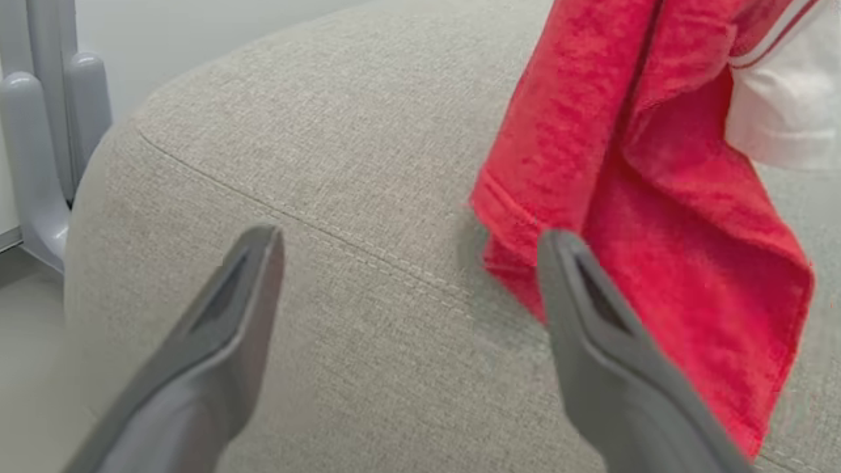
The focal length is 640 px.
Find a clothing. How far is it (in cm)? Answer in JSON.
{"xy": [684, 72], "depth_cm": 22.4}
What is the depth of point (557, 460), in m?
0.260
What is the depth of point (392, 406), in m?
0.285
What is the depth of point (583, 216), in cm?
24.9
